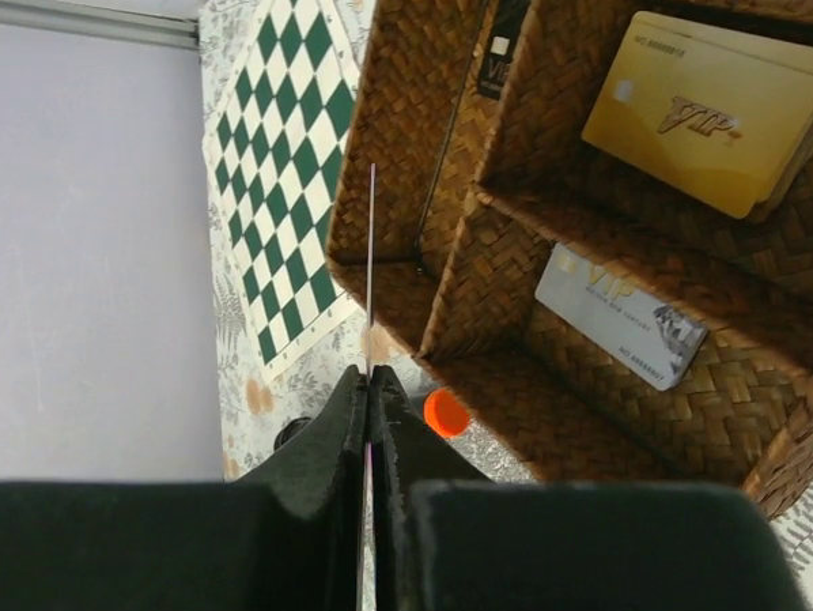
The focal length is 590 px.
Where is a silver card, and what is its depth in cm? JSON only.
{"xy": [621, 315], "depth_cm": 28.3}
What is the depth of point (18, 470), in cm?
75.6
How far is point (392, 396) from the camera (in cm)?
11.5
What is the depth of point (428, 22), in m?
0.327
